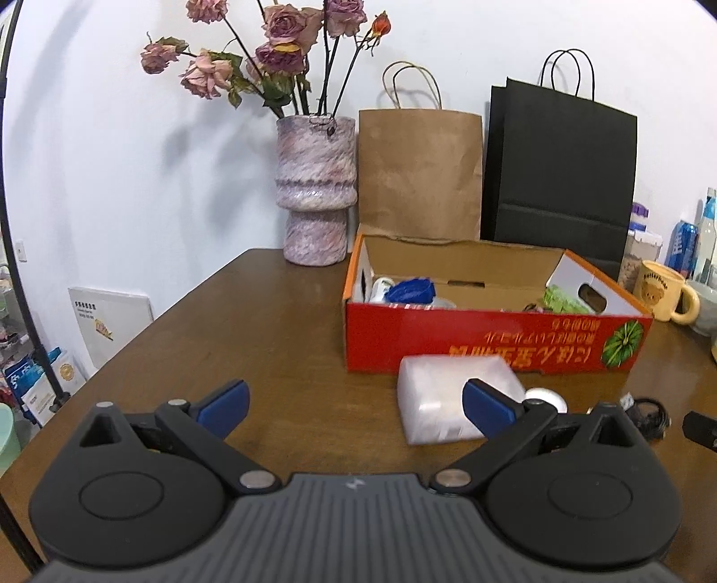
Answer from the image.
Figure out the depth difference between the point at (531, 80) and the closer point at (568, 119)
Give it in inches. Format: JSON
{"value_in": 2.6}
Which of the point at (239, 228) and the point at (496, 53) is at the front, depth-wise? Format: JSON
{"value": "point at (496, 53)"}
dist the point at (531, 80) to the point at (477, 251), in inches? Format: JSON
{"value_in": 13.9}
